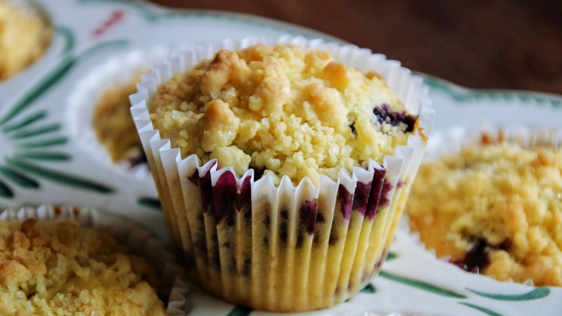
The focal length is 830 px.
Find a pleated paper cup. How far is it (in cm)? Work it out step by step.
Position in the image: (283, 216)
Edges: (164, 211), (406, 193)
Size in pixels = √((406 − 164)² + (211 − 193)²) = 243 px
True size ≈ 5.9 cm
Distance from the camera = focal length × true size / size in pixels = 830 × 5.9 / 243 = 20.2 cm
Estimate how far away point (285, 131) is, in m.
0.194
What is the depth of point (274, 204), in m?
0.190
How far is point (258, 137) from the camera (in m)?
0.195
